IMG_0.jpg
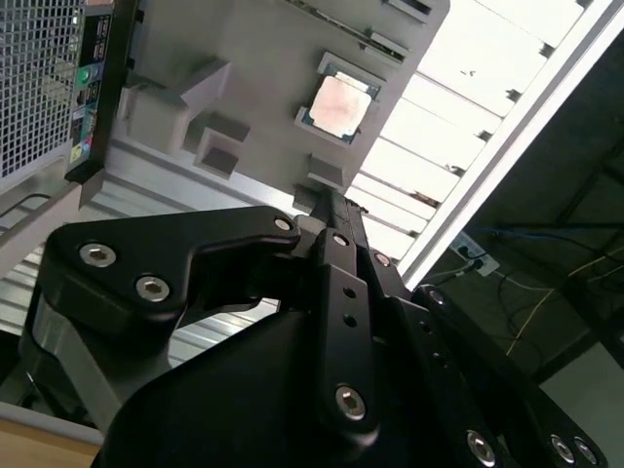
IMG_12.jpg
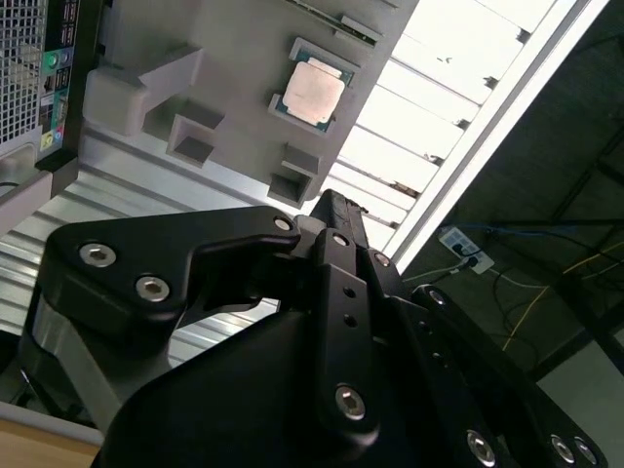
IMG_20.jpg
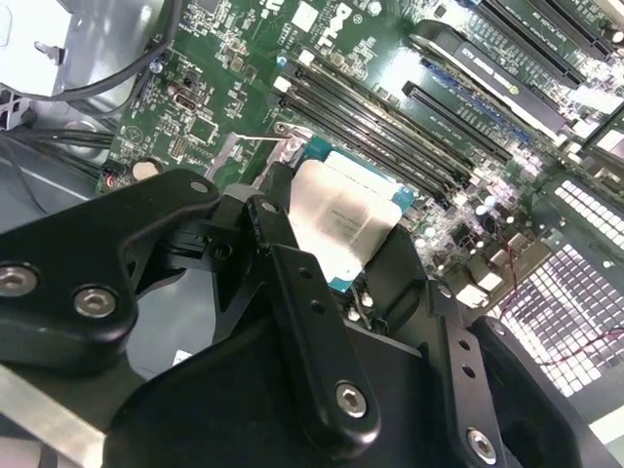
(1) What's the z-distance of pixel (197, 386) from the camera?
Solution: 6.1 cm, roughly.
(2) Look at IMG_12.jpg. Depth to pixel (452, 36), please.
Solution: About 31.1 cm.
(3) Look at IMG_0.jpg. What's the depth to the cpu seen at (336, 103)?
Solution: Around 32.1 cm.
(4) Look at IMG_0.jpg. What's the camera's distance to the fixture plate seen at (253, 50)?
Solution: I'd say 31.5 cm.
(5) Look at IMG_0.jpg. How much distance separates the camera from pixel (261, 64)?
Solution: Depth: 32.1 cm.
